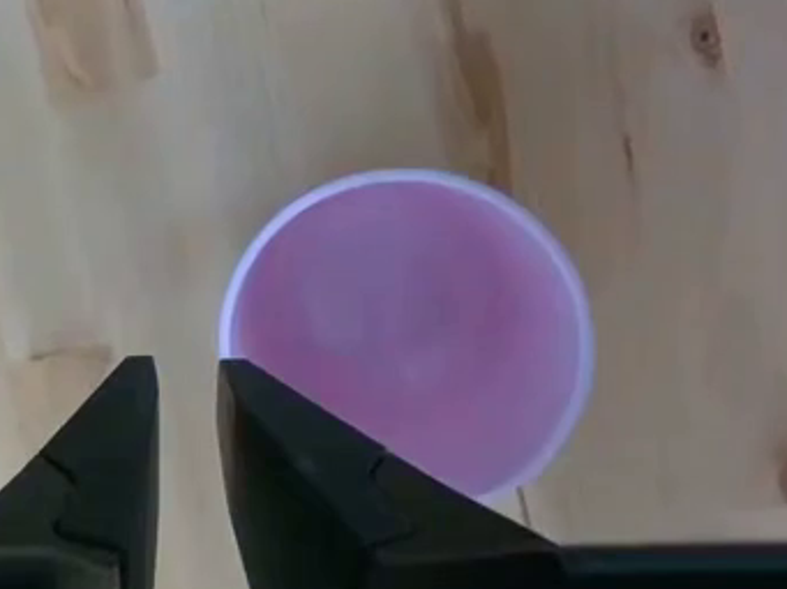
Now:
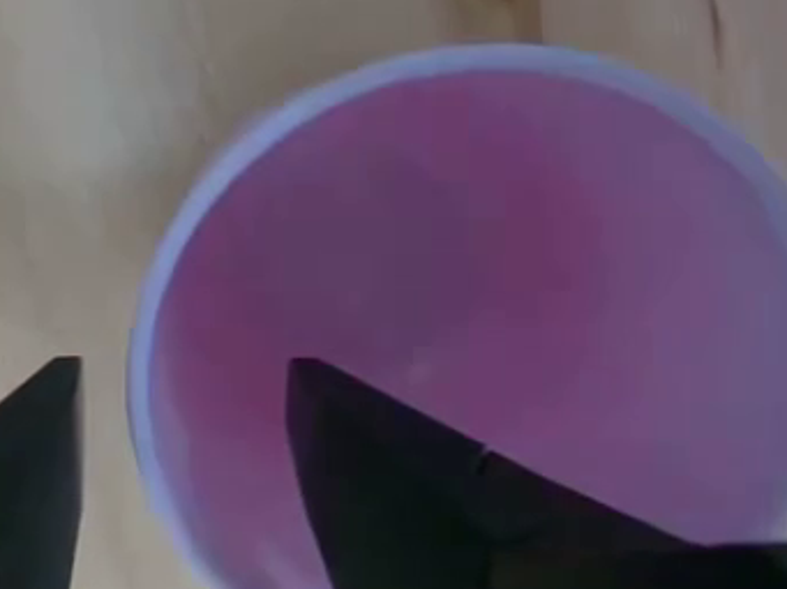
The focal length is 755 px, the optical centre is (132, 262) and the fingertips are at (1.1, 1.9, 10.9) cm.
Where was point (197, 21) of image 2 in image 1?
[277, 123]
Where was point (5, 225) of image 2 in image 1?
[137, 245]
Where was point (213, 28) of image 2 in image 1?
[287, 128]
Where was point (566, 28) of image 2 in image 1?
[525, 148]
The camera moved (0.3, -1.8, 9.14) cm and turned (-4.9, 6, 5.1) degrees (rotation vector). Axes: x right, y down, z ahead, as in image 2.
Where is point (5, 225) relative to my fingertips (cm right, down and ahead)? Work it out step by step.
Match in image 1: (137, 245)
Lens distortion: small
Corrected for the turn = (137, 245) rotated by (4.9, -6, -5.1) degrees = (53, 183)
Shift in x = 53 − 5 = 48 px
Pixels from centre = 53 − 132 = -79 px
Depth = (focal length × move right − pixels from centre × move ahead) / shift = (755 × 0.3 − (-79) × 9.14) / 48 = (226.5 − (-722.06)) / 48 = 948.56 / 48 = 19.8 cm
Right of the camera = (x − centre x) × depth / focal length = (5 − 132) × 19.8 / 755 = -3.3 cm
Down from the camera = (y − centre y) × depth / focal length = (225 − 262) × 19.8 / 755 = -1.0 cm
Offset = (right, down, depth) − fingertips = (-3.3, -1.0, 19.8) − (1.1, 1.9, 10.9) = (-4.4, -2.9, 8.9) cm
Between the fingers? no
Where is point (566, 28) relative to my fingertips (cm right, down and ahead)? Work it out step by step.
Match in image 1: (525, 148)
Lens distortion: small
Corrected for the turn = (525, 148) rotated by (4.9, -6, -5.1) degrees = (422, 58)
Shift in x = 422 − 566 = -144 px
Pixels from centre = 422 − 132 = 290 px
Depth = (focal length × move right − pixels from centre × move ahead) / shift = (755 × 0.3 − 290 × 9.14) / (-144) = (226.5 − 2650.6) / (-144) = -2424.1 / (-144) = 16.8 cm
Right of the camera ≈ 9.8 cm
Down from the camera ≈ -5.3 cm
Offset = (right, down, depth) − fingertips = (9.8, -5.3, 16.8) − (1.1, 1.9, 10.9) = (8.7, -7.2, 5.9) cm
Between the fingers? no
